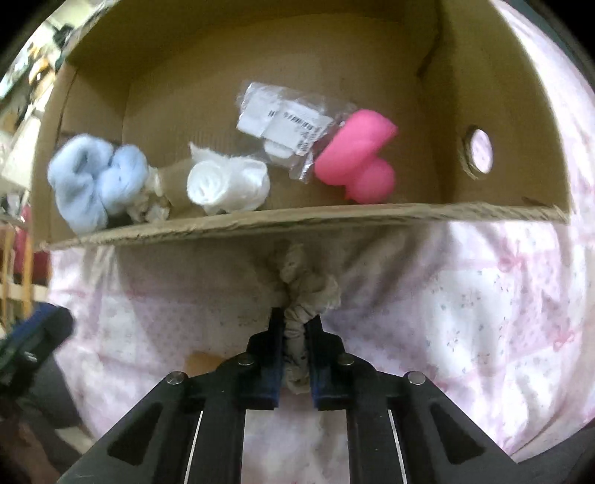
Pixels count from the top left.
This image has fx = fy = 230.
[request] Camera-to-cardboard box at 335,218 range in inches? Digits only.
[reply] 1.6
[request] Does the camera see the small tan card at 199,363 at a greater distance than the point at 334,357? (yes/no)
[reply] Yes.
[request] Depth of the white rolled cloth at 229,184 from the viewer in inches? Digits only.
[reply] 3.3
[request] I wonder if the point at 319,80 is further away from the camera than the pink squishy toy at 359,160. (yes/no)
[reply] Yes.
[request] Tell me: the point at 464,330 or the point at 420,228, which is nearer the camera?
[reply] point at 464,330
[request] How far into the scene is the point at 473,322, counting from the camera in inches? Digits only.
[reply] 3.5
